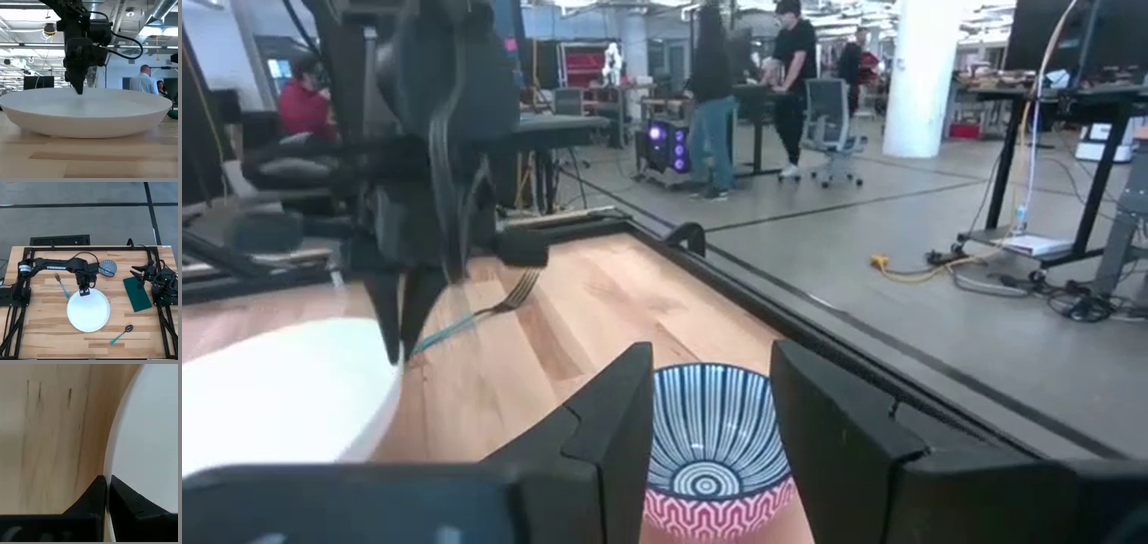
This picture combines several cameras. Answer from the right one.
How far off are the gripper fingertips from the bowl at <708, 445>? Tell me briefly.
The gap between the jaw tips and the bowl at <708, 445> is about 23.3 centimetres.
